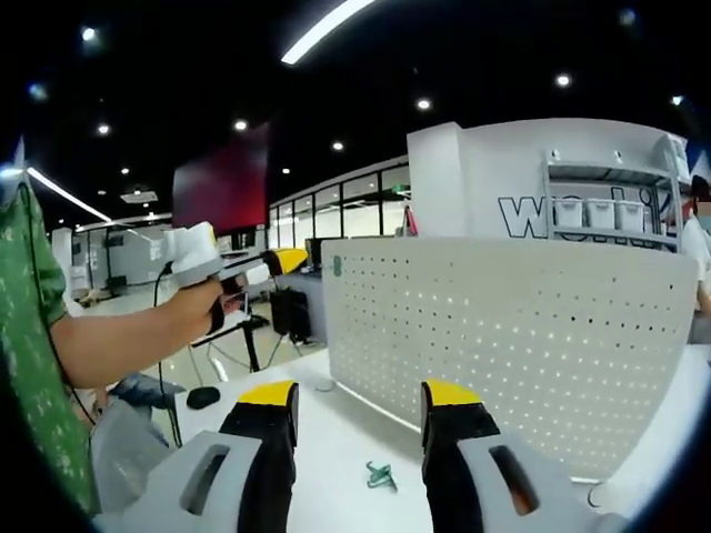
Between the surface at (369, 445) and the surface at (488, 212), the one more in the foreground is the surface at (369, 445).
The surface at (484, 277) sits 0.9 feet from the camera.
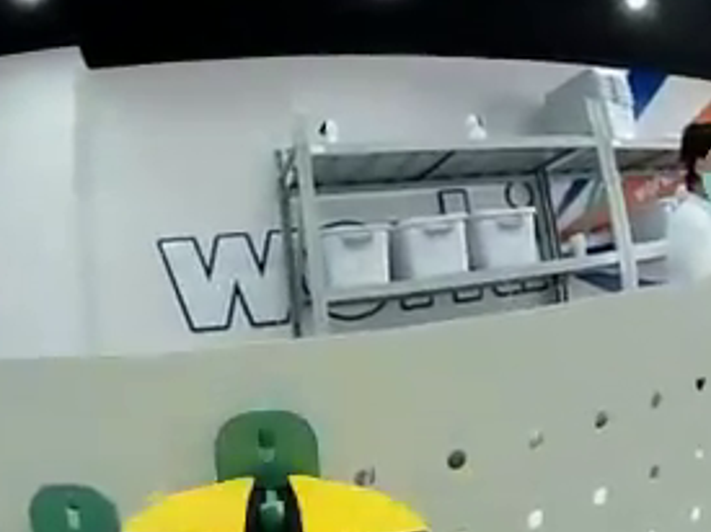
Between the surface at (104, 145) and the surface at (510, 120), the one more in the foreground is the surface at (104, 145).
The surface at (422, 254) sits 7.2 feet from the camera.
